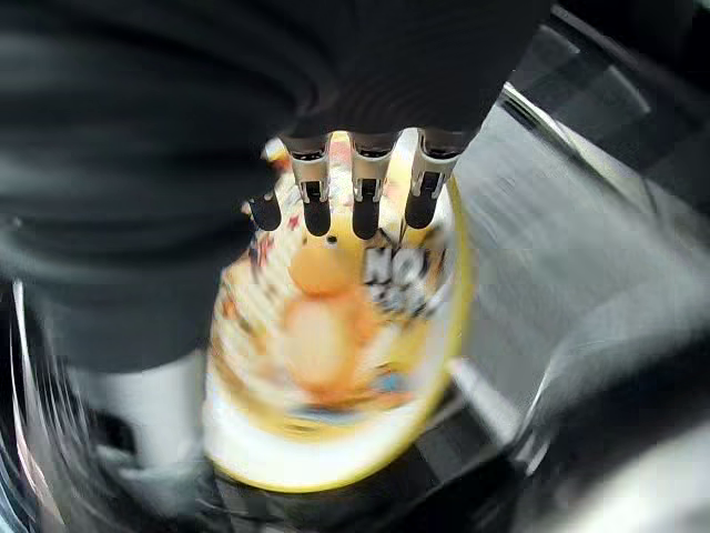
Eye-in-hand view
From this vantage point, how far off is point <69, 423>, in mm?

161 mm.

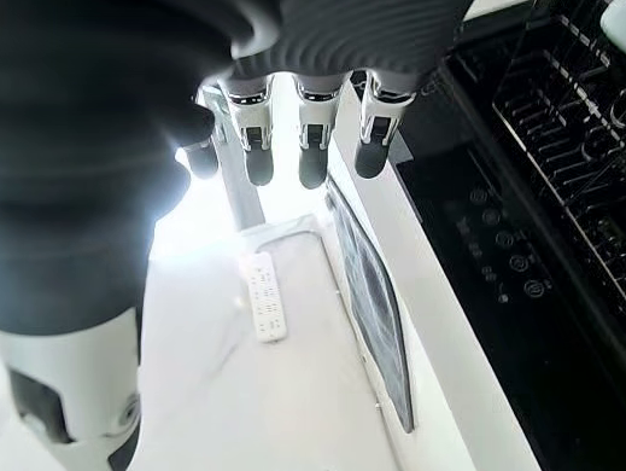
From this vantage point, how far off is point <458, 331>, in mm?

314 mm.

